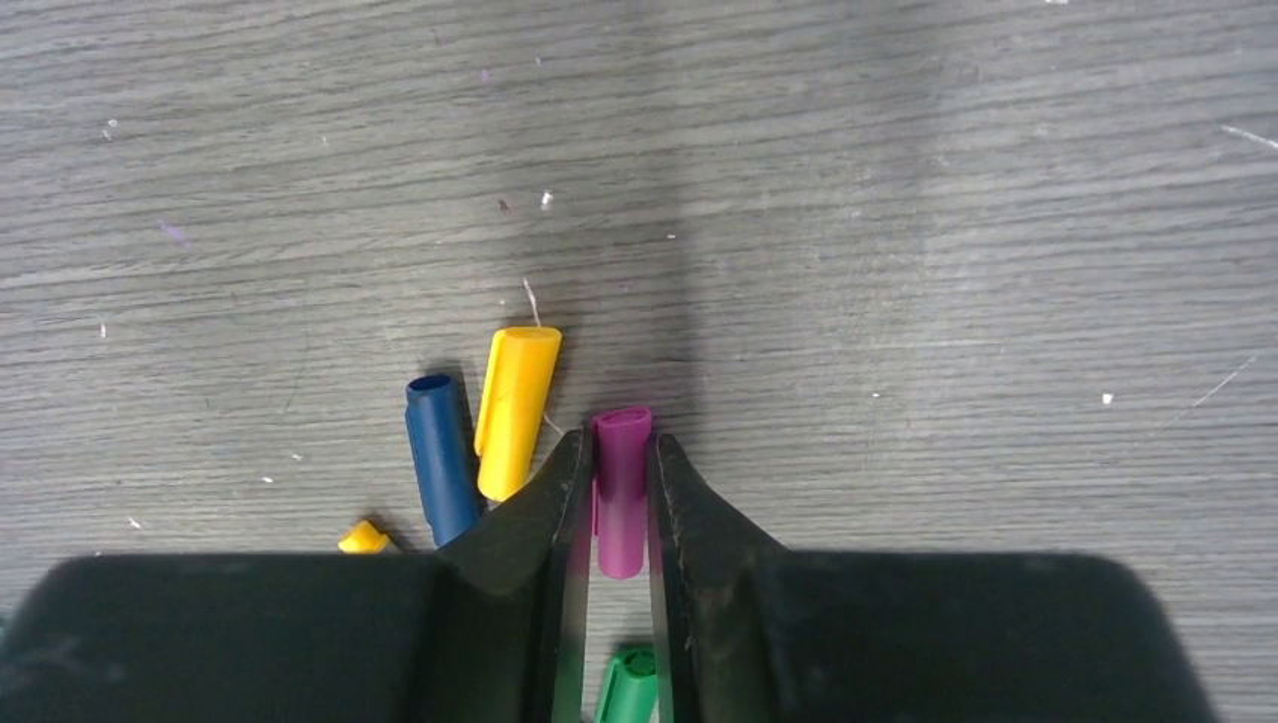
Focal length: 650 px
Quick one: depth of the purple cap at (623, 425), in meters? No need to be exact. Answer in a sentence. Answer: The purple cap at (623, 425) sits 0.14 m from the camera.
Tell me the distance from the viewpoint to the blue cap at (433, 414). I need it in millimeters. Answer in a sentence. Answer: The blue cap at (433, 414) appears at a camera distance of 143 mm.
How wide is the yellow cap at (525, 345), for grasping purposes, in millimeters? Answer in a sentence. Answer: The breadth of the yellow cap at (525, 345) is about 14 mm.
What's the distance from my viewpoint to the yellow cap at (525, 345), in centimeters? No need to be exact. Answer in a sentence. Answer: The yellow cap at (525, 345) has a depth from the camera of 13 cm.
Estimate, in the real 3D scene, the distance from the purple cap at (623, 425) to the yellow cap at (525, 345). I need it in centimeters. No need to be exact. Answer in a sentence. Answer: As the crow flies, the purple cap at (623, 425) to the yellow cap at (525, 345) is 3 cm.
